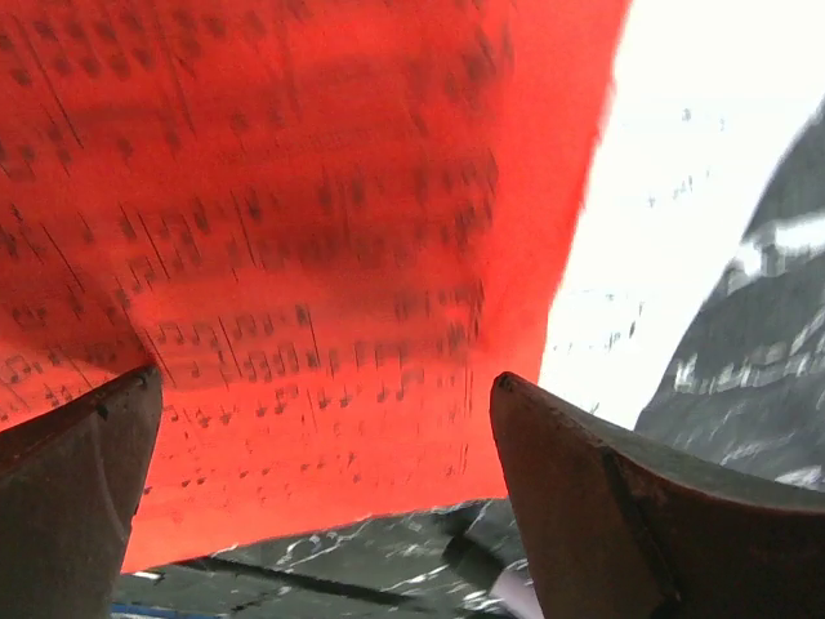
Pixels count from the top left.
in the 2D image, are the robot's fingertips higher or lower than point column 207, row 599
higher
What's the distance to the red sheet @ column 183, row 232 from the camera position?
roughly 4.4 inches
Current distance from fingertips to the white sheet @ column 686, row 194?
roughly 3.7 inches
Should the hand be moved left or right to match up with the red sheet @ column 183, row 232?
left
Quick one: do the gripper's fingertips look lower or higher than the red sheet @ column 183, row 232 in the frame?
lower
